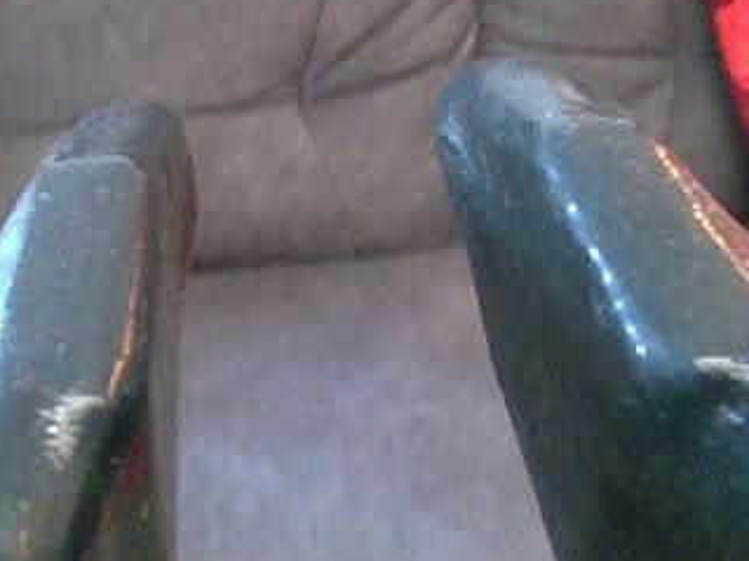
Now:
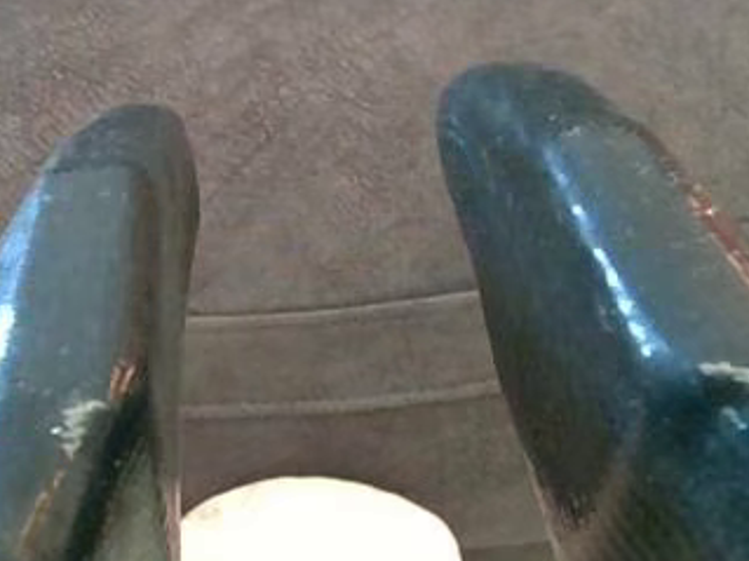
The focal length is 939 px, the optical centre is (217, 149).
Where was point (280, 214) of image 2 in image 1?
out of view
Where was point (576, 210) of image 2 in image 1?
on the gripper
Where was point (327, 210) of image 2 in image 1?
out of view
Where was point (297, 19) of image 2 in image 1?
out of view
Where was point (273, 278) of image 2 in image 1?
out of view
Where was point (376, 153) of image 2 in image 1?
out of view
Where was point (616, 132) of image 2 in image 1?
on the gripper
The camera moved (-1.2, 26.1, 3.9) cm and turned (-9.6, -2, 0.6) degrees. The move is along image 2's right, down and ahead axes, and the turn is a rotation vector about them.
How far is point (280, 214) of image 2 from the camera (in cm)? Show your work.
In image 1: out of view, so can't triangulate
Depth ≈ 30.6 cm
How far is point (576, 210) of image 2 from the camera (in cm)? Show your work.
In image 1: it moves with the camera, so can't triangulate
Depth ≈ 6.7 cm
